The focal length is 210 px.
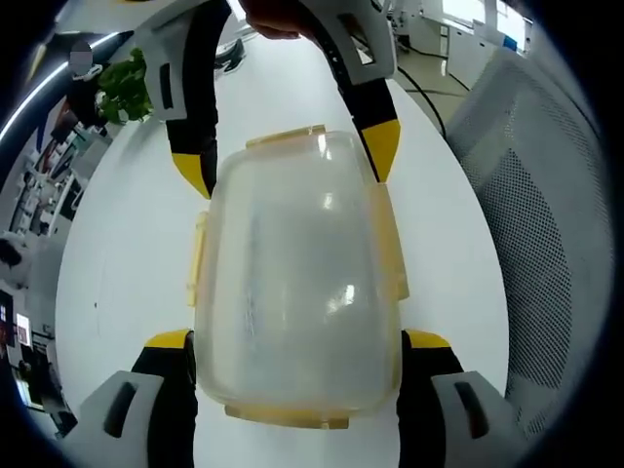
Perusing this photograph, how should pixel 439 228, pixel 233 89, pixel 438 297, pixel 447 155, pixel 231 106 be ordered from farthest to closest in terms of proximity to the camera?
pixel 233 89
pixel 231 106
pixel 447 155
pixel 439 228
pixel 438 297

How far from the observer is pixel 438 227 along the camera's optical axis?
162mm

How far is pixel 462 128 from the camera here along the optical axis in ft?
0.56

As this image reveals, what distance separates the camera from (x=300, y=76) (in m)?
0.33

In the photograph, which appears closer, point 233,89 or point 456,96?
point 233,89

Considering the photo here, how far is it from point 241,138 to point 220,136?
5.0 cm

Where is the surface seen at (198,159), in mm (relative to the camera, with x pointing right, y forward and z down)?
(-63, 103, -45)

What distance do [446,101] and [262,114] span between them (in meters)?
2.00

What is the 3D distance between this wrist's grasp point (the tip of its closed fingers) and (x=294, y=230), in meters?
0.06

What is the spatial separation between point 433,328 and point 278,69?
56.3cm

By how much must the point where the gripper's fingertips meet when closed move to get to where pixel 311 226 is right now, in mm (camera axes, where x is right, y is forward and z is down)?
(6, 25, -58)

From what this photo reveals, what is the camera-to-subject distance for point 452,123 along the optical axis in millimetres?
179

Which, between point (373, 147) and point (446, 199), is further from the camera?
point (446, 199)

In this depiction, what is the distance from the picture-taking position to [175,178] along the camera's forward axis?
0.27m

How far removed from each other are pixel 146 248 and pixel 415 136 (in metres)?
0.39

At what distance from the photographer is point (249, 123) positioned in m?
0.28

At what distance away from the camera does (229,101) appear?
1.134 ft

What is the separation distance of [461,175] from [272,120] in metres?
0.27

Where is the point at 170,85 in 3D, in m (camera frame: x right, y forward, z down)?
(-0.067, 0.063, -0.074)

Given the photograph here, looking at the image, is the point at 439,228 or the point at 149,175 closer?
the point at 439,228

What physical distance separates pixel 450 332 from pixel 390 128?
0.517 ft

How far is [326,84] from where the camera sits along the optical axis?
0.30 metres

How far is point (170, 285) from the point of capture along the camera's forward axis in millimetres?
198

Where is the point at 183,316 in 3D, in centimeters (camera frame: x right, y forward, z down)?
(-13.1, 17.9, 8.5)

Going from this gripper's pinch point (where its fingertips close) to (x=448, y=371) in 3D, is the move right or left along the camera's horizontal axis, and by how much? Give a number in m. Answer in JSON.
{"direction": "right", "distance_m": 0.060}

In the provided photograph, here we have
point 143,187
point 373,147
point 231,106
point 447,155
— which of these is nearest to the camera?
point 373,147

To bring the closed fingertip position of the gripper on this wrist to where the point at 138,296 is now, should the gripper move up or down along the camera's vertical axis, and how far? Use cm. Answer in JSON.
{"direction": "down", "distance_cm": 3.2}
